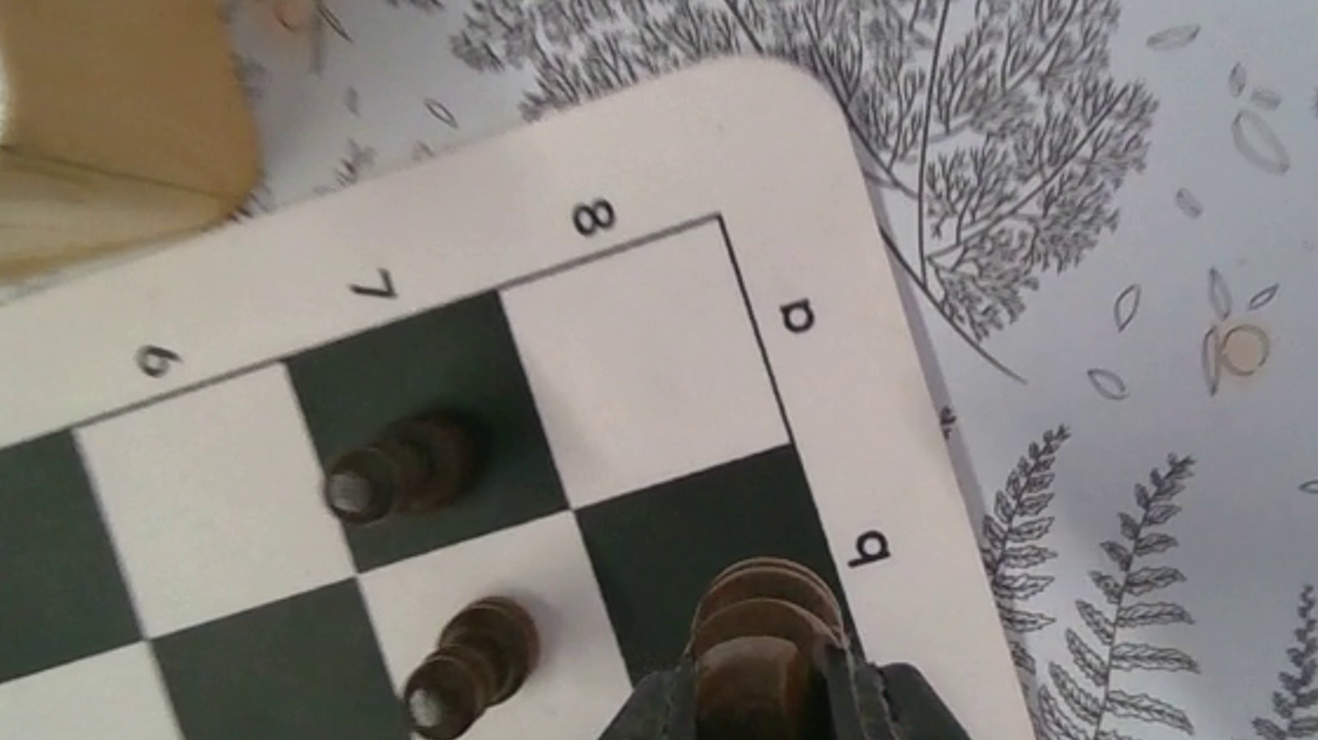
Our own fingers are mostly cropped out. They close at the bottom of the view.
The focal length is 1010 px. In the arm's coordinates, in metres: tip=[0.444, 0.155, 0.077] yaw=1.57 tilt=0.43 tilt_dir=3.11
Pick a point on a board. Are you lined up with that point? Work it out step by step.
Board: pixel (95, 644)
Where the gripper would land: (788, 724)
Offset right in the image ≈ -0.115 m
Offset up in the image ≈ -0.011 m (measured parallel to the ground, though from here the point appears above the landing spot)
Image right, in the arm's axes = (cos(yaw), sin(yaw)) = (cos(1.57), sin(1.57)) = (0.001, 1.000)
Image up, in the arm's axes = (-sin(yaw), cos(yaw)) = (-1.000, 0.001)
Move = offset right · image right + offset up · image up = -0.115 · (0.001, 1.000) + (-0.011) · (-1.000, 0.001) = (0.011, -0.115) m
Target = tip + move = (0.444, 0.155) + (0.011, -0.115) = (0.455, 0.040) m
Length of the move = √(0.011² + (-0.115)²) = 0.116 m
Lined up (within 0.02 m)? 0.116 ≥ 0.02, so no
